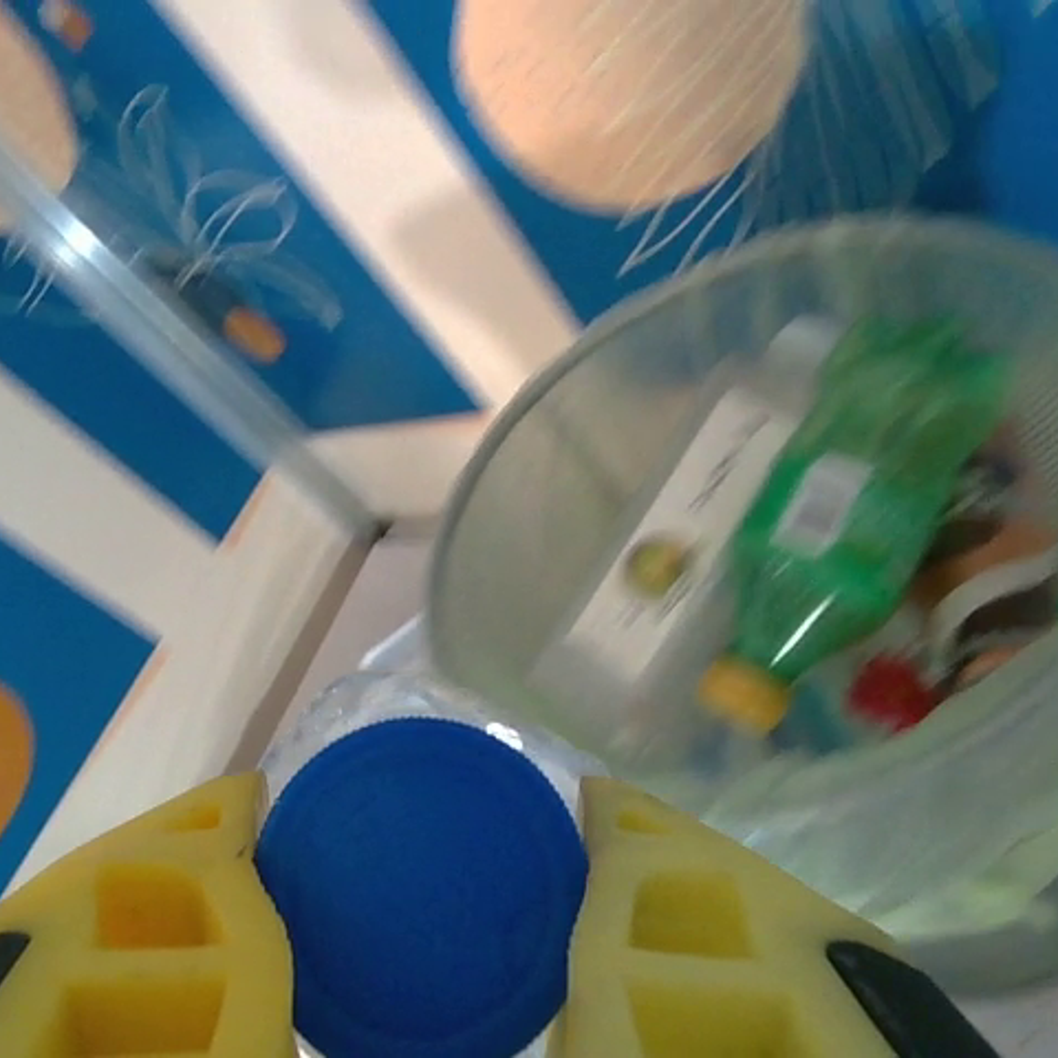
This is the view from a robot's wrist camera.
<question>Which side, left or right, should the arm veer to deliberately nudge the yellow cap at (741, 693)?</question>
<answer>right</answer>
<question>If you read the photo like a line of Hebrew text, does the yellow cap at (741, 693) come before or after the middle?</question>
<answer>before</answer>
